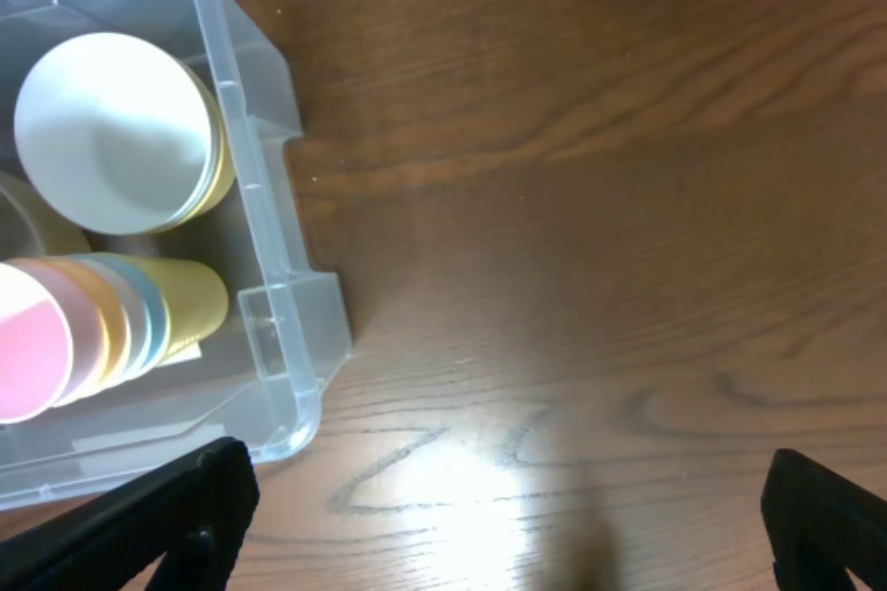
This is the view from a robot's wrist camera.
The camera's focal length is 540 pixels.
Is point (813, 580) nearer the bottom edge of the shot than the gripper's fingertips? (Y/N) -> Y.
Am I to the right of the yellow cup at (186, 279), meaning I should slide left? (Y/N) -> Y
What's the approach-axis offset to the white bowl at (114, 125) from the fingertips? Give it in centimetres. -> 28.2 cm ahead.
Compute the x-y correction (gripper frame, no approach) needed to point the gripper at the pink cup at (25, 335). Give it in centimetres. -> Aligning the claw with the pink cup at (25, 335) in the gripper's frame takes 21.9 cm to the left and 4.7 cm down.
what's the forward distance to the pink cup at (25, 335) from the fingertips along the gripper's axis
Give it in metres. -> About 0.139 m along the axis.
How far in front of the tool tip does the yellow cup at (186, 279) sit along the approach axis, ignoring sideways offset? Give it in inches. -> Looks like 9.6 in.
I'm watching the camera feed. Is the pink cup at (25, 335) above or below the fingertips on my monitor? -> The pink cup at (25, 335) appears above the fingertips in the image.
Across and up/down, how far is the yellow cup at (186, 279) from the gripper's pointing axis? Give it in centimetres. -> The alignment correction needed for the yellow cup at (186, 279) in the gripper frame is 20.7 cm to the left and 6.4 cm down.
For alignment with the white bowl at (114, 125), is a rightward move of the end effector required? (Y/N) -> N
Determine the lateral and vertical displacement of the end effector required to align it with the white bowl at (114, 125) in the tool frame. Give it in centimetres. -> The alignment correction needed for the white bowl at (114, 125) in the tool frame is 25.3 cm to the left and 2.8 cm up.
